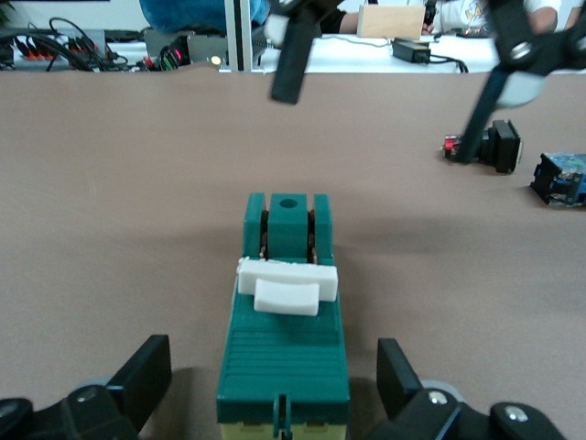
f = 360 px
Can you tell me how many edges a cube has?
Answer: Twelve edges
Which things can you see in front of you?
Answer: I can see a green device with a white plastic piece on it, black gripper parts, small electronic parts on a brown surface, and cables in the background.
For the cream-white toggle at <287, 289> and the surface at <37, 192>, which is farther from the camera?
Answer: the surface at <37, 192>
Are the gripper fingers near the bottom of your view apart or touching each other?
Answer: They are apart, with the green device between them.
What is the distance between the cream-white toggle at <287, 289> and the point at <283, 366>, measured point to point? Round it.
Answer: roughly 3 cm
Could you estimate how far the surface at <69, 175> is from the camera? Round it.
Answer: roughly 30 cm
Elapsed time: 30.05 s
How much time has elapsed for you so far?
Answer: The elapsed time is 30.05 seconds.
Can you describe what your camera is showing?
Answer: A green device with a white plastic piece sits on a brown tabletop between black gripper parts, with small electronics to the right and a cluttered work area behind.
